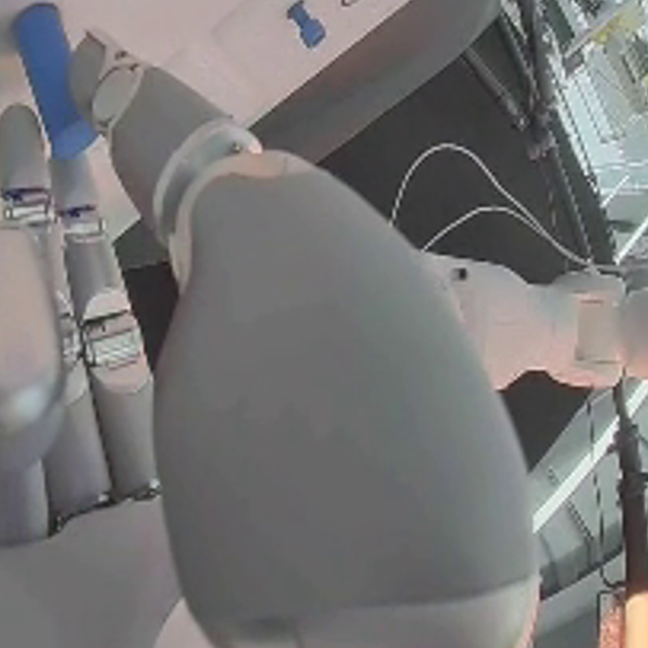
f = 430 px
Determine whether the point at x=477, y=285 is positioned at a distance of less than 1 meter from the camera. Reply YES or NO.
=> YES
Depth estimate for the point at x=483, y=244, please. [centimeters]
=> 74.1 centimeters or so.
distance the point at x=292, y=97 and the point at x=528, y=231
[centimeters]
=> Around 56.9 centimeters, point to point.
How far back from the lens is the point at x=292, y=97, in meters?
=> Estimated at 0.346 meters.
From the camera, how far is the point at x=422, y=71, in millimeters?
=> The point at x=422, y=71 sits about 600 millimeters away.
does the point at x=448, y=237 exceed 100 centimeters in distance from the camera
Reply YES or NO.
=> NO
